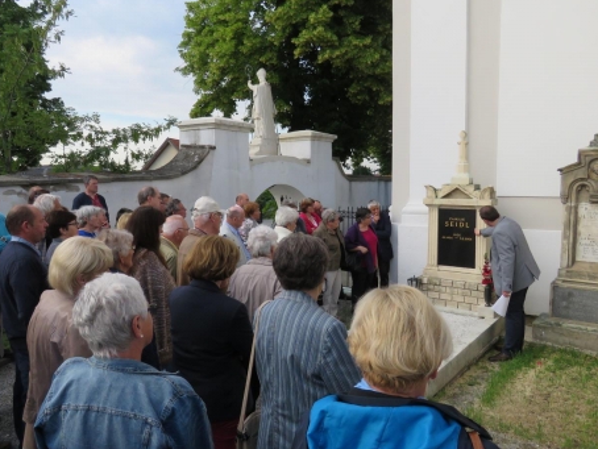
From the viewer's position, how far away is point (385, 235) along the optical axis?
28.0 feet

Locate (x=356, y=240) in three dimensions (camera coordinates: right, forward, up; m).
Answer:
(0.84, 7.68, -0.23)

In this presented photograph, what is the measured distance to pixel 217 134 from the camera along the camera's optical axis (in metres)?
9.44

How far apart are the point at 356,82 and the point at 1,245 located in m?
12.2

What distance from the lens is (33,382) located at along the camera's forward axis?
257 centimetres

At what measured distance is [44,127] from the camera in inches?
326

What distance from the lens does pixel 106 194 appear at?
779cm

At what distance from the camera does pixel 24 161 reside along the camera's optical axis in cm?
1038

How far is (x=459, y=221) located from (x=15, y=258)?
5.99 metres

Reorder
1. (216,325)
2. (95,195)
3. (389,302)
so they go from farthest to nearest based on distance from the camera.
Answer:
(95,195) > (216,325) > (389,302)

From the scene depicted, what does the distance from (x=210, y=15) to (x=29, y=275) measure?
15557mm

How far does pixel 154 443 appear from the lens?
1467 mm

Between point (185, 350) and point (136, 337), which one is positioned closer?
point (136, 337)

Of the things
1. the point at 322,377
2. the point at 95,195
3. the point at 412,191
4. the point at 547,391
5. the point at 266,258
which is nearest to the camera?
the point at 322,377

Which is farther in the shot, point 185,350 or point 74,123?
point 74,123

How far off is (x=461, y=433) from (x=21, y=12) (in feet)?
58.6

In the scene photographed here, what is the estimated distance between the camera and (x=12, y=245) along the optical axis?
325 centimetres

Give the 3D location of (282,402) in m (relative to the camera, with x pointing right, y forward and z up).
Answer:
(-0.07, 2.17, -0.74)

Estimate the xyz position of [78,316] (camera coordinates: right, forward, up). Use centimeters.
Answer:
(-68, 160, -29)

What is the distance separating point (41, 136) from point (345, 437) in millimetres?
8503

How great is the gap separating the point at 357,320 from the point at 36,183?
21.6 feet

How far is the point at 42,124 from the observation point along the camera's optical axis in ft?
27.0

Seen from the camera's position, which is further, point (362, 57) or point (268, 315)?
point (362, 57)
